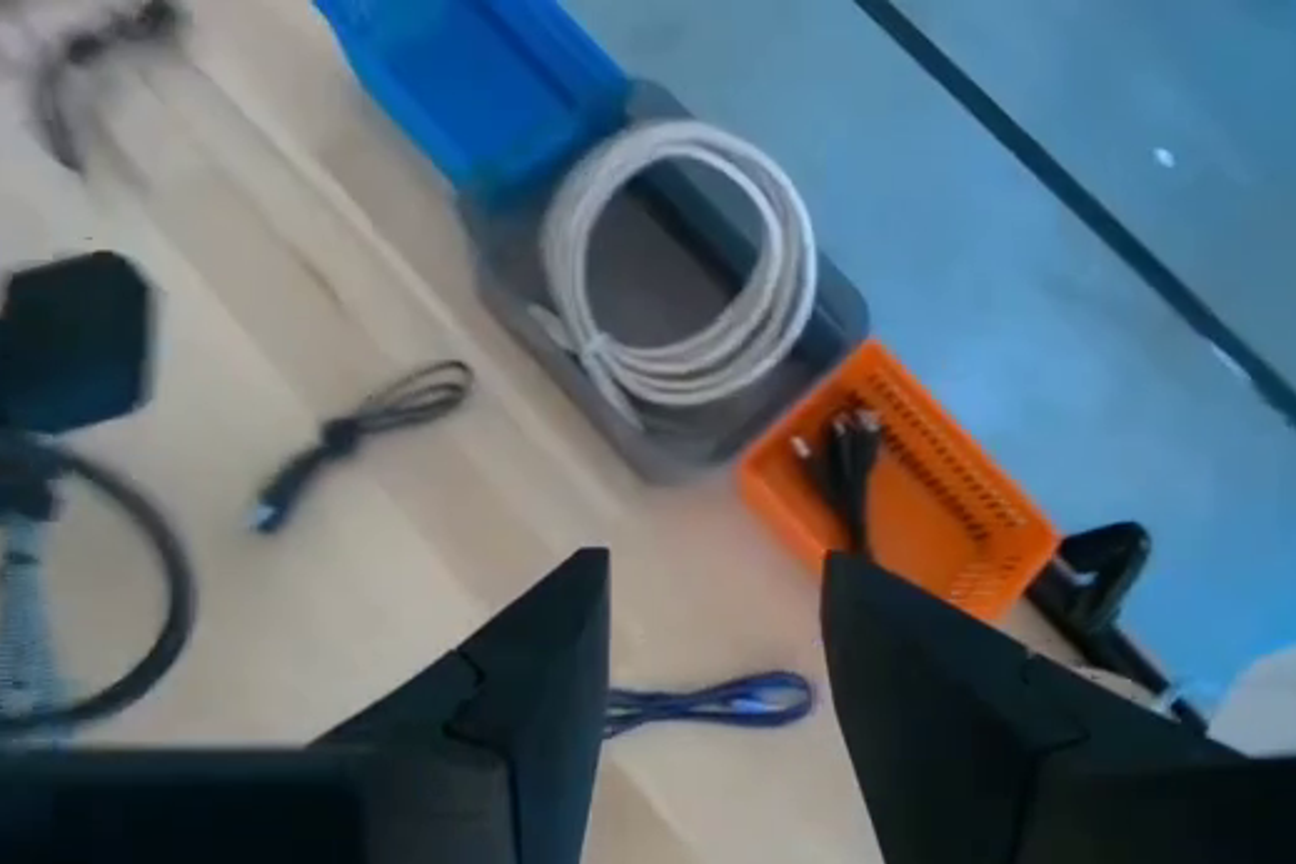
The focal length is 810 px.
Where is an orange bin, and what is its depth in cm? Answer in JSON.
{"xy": [915, 488], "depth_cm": 48.6}
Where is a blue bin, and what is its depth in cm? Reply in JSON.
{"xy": [478, 91], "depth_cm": 50.9}
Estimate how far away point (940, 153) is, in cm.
167.3
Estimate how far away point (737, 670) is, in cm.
44.0
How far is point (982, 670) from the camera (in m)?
0.072
